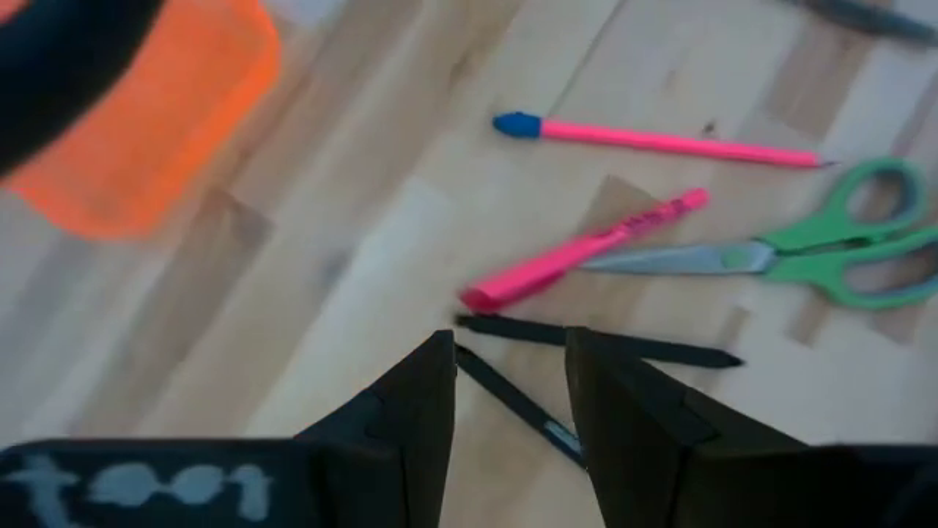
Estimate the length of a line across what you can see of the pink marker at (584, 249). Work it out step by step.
Physical size ≈ 13.7 cm
Edge pixels: (467, 306), (707, 190)
Size in the image = √((707 - 467)² + (306 - 190)²) = 267 px
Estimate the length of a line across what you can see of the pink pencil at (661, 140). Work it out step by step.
Physical size ≈ 17.5 cm
Edge pixels: (493, 122), (820, 158)
Size in the image = √((820 - 493)² + (158 - 122)²) = 329 px
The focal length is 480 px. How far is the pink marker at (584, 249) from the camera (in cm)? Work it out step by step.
Distance from the camera = focal length · physical size / size in the image = 480 · 13.7 / 267 = 24.6 cm
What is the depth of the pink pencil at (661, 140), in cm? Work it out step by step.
Distance from the camera = focal length · physical size / size in the image = 480 · 17.5 / 329 = 25.5 cm
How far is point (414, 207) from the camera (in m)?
0.243
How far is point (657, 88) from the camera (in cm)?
25.3
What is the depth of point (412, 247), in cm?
24.1
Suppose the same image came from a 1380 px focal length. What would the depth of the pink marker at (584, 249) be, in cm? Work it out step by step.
Distance from the camera = focal length · physical size / size in the image = 1380 · 13.7 / 267 = 70.8 cm
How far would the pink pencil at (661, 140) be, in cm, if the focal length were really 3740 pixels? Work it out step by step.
Distance from the camera = focal length · physical size / size in the image = 3740 · 17.5 / 329 = 198.9 cm
